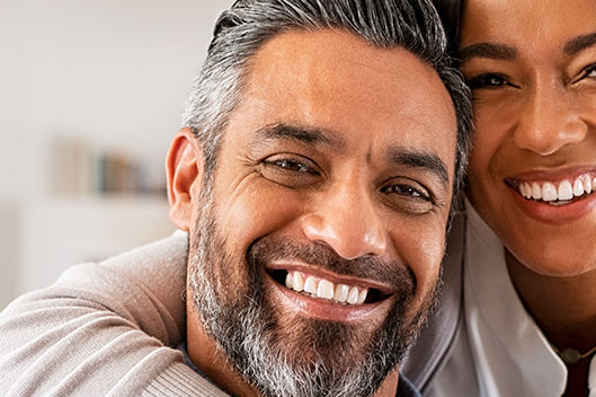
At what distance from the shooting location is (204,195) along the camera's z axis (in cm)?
144

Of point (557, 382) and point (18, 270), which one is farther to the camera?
point (18, 270)

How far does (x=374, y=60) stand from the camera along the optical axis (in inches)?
55.3

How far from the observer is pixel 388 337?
1.39 metres

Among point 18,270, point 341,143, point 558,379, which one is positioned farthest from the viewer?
point 18,270

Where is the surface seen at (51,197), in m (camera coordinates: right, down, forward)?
(-1.36, 0.00, 7.25)

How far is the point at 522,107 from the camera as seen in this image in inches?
58.1

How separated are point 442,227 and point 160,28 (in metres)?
6.20

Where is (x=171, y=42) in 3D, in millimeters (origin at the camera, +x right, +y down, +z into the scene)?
(-714, -884, 7487)

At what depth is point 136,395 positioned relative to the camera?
1300 millimetres

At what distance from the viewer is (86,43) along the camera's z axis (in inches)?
289

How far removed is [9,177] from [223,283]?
5.96 m

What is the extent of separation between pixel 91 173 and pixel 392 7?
596 cm

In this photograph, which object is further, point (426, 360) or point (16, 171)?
point (16, 171)

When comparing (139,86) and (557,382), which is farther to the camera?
(139,86)

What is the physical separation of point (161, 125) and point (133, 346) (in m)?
6.14

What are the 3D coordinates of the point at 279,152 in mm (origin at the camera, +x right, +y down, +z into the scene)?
(-18, -47, 1354)

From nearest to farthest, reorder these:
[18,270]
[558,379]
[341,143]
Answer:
[341,143], [558,379], [18,270]

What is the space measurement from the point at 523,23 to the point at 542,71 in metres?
0.06

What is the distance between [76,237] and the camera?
23.3ft

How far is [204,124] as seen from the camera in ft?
4.83

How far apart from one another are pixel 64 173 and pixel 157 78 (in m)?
0.75

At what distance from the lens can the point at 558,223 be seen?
1.49 meters
